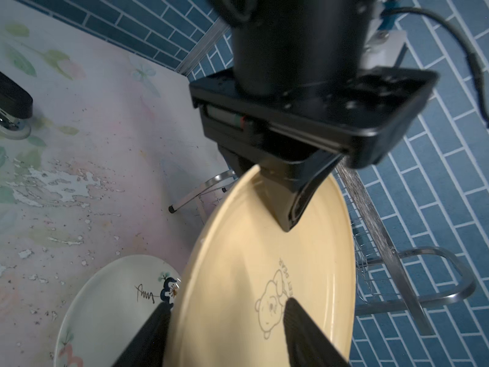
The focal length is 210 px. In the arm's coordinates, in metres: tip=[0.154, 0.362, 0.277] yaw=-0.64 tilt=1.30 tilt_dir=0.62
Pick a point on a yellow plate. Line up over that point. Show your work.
Yellow plate: at (253, 265)
Spot straight below the gripper: (214, 312)
Offset right in the picture ≈ 0.025 m
Offset up in the picture ≈ 0.025 m
Picture right, in the arm's axes = (cos(yaw), sin(yaw)) = (cos(-0.64), sin(-0.64)) = (0.802, -0.597)
Picture up, in the arm's axes = (-sin(yaw), cos(yaw)) = (0.597, 0.802)
Move = offset right × picture right + offset up × picture up = 0.025 × (0.802, -0.597) + 0.025 × (0.597, 0.802) = (0.035, 0.005) m
Target = tip + move = (0.154, 0.362) + (0.035, 0.005) = (0.189, 0.367) m
Length of the move = √(0.035² + 0.005²) = 0.035 m
Lined up before the move (within 0.02 m)? 0.035 ≥ 0.02, so no
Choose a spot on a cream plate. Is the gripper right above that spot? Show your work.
Cream plate: at (117, 300)
Spot straight below the gripper: (214, 312)
Offset right in the picture ≈ 0.058 m (as if seen from straight overhead; perspective puts the point's pixel left of the landing spot)
Offset up in the picture ≈ 0.057 m
Picture right, in the arm's axes = (cos(yaw), sin(yaw)) = (cos(-0.64), sin(-0.64)) = (0.802, -0.597)
Picture up, in the arm's axes = (-sin(yaw), cos(yaw)) = (0.597, 0.802)
Move = offset right × picture right + offset up × picture up = 0.058 × (0.802, -0.597) + 0.057 × (0.597, 0.802) = (0.081, 0.011) m
Target = tip + move = (0.154, 0.362) + (0.081, 0.011) = (0.235, 0.373) m
Length of the move = √(0.081² + 0.011²) = 0.082 m
Lined up (within 0.02 m)? 0.082 ≥ 0.02, so no
